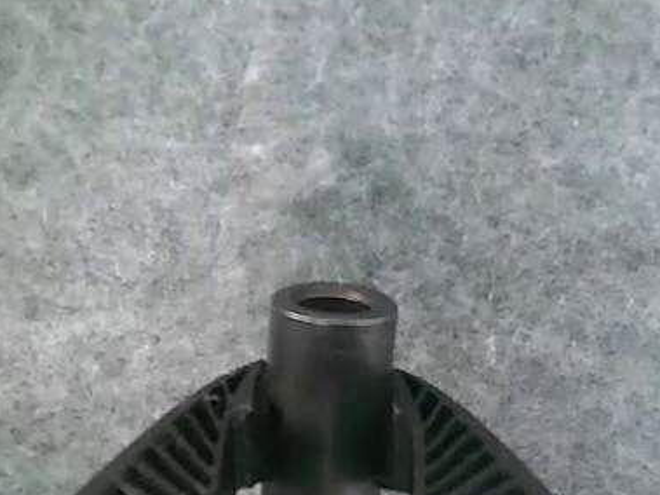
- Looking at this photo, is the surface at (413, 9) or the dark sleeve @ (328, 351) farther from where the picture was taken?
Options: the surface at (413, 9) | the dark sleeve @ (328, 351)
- the surface at (413, 9)
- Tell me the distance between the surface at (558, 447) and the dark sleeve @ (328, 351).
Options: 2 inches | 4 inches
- 2 inches
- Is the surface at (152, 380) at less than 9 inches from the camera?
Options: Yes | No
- Yes
